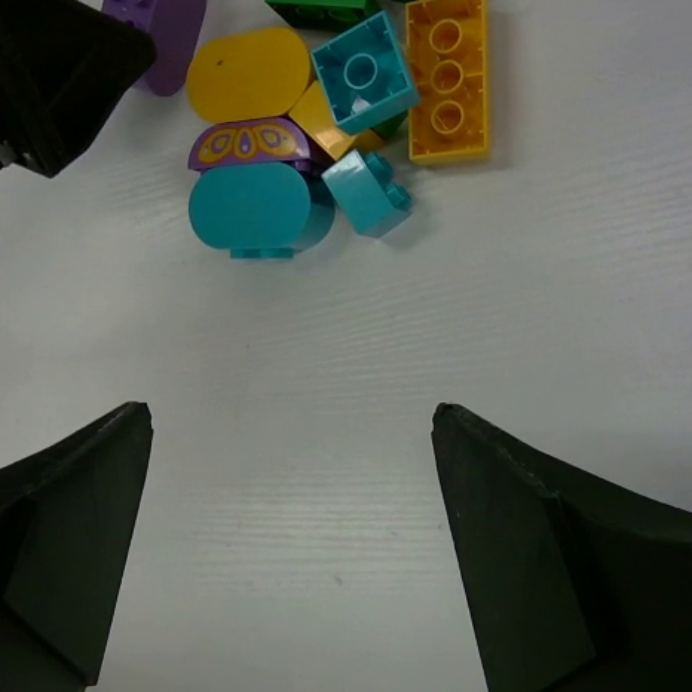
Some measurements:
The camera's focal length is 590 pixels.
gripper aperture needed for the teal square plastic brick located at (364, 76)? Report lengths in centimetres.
3.1 cm

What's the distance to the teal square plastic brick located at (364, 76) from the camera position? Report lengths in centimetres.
22.2 cm

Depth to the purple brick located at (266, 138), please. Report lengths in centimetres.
25.6 cm

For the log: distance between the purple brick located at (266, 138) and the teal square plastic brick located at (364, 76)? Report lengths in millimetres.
53 mm

